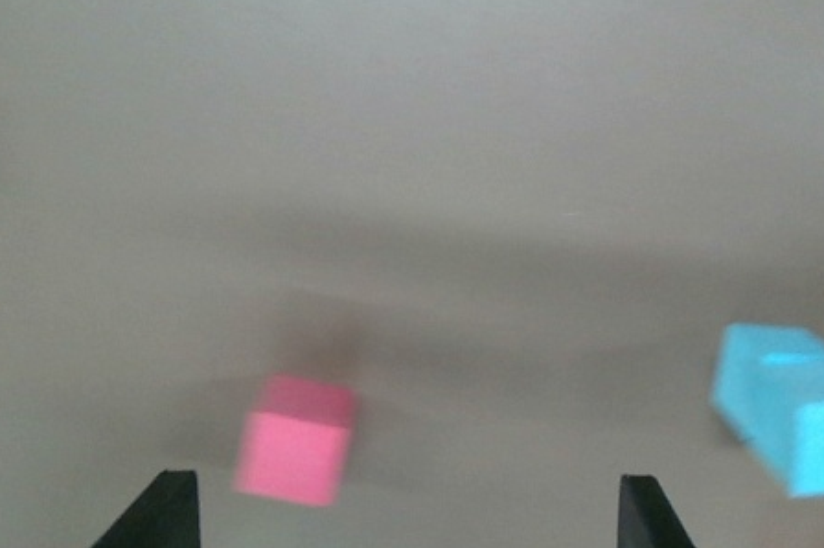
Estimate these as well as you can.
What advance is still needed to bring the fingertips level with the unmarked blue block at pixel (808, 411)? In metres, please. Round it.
0.25 metres
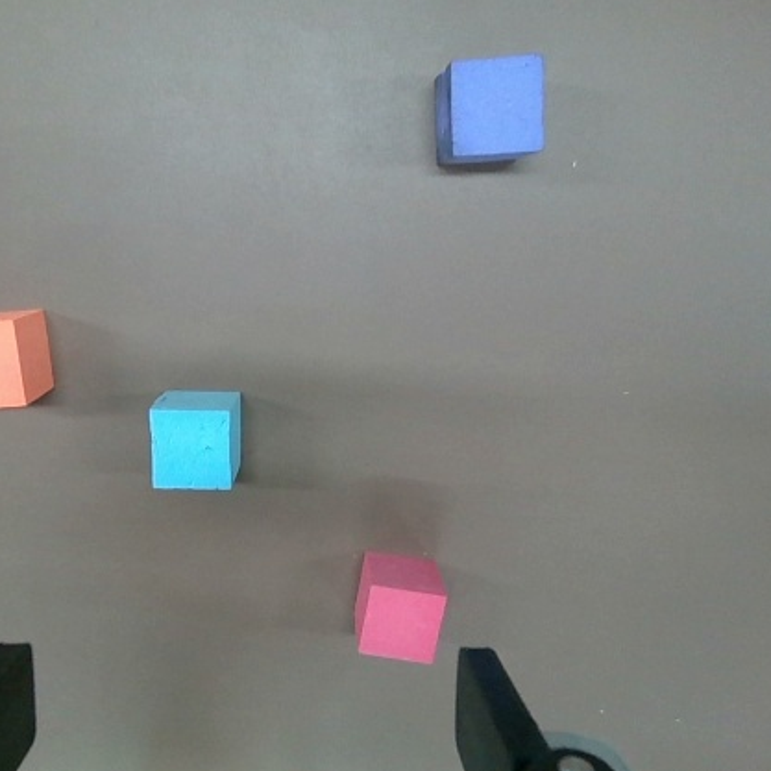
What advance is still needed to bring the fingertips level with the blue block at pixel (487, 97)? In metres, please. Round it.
0.31 metres
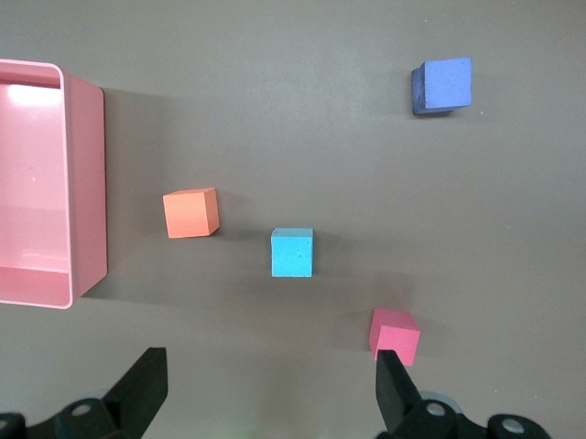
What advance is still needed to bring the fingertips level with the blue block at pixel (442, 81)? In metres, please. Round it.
0.31 metres
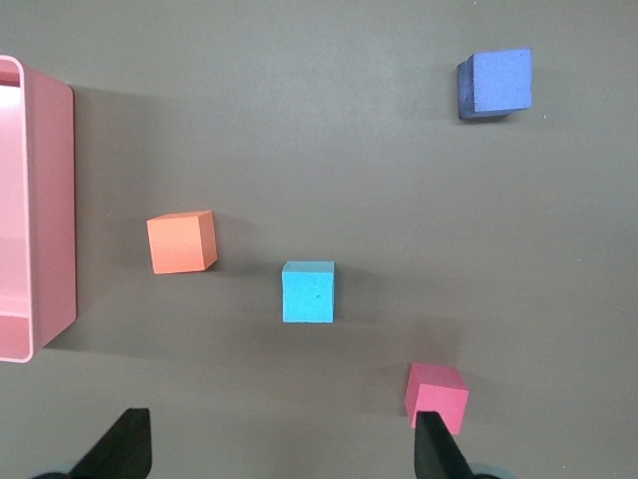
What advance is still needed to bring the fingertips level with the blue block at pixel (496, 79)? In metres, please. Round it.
0.31 metres
